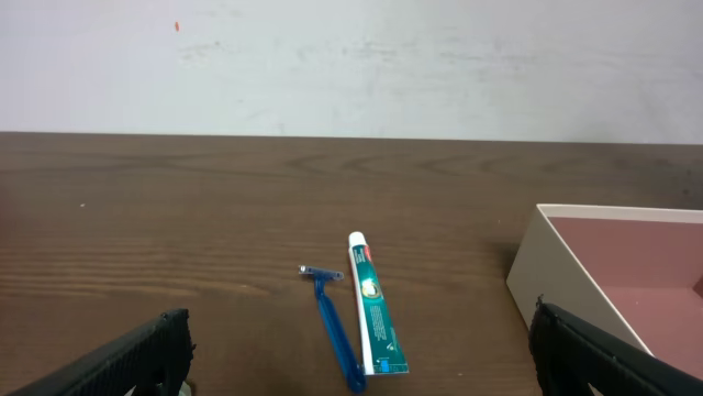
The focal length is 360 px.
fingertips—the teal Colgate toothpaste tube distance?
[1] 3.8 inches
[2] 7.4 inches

[2] 7.4 inches

